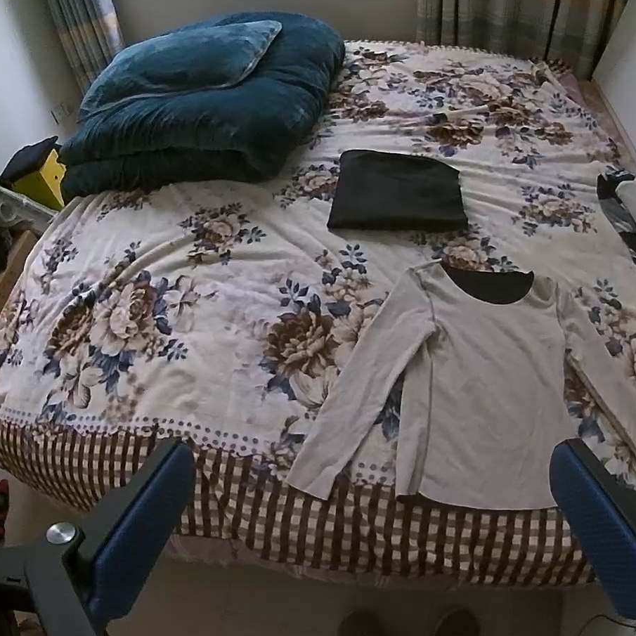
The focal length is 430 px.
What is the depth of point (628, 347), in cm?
76.8
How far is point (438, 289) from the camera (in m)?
0.866
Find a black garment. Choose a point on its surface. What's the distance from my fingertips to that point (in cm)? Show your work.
Where the fingertips would meet: at (366, 422), depth ≈ 13.1 cm
Black garment: at (393, 192), depth ≈ 97.1 cm
Forward = object depth - fingertip depth = 97.1 - 13.1 = 84.0 cm
Right of the fingertips ≈ 5.9 cm
Down from the fingertips ≈ -30.8 cm
Distance = √(forward² + right² + down²) = √(84.0² + 5.9² + (-30.8)²) = 89.7 cm
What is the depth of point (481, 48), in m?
1.550
